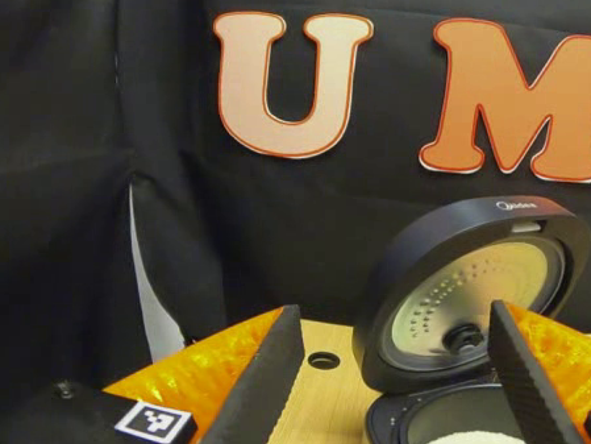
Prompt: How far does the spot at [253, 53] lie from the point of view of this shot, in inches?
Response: 29.8 inches.

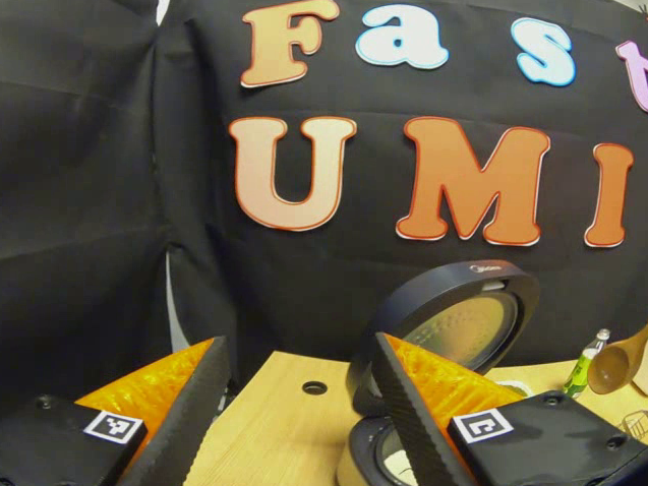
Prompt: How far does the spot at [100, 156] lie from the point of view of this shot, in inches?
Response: 24.6 inches.

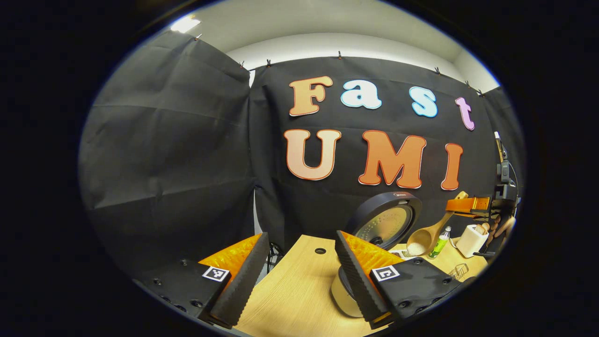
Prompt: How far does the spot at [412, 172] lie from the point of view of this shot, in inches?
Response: 23.3 inches.

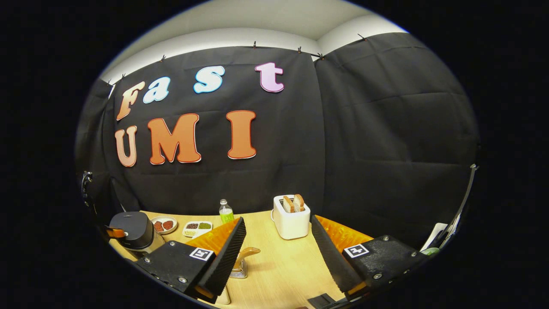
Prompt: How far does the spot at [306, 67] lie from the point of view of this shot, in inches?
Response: 32.8 inches.

